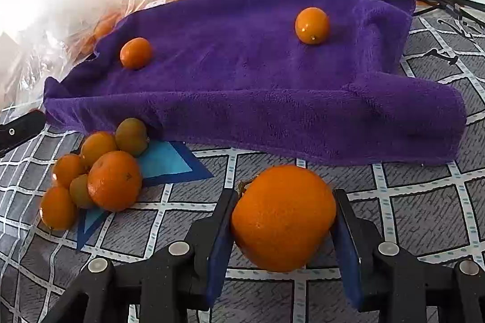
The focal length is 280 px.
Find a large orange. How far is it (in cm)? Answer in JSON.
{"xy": [283, 216], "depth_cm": 9.0}
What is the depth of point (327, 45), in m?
0.23
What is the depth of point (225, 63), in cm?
24.0
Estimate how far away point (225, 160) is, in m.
0.17
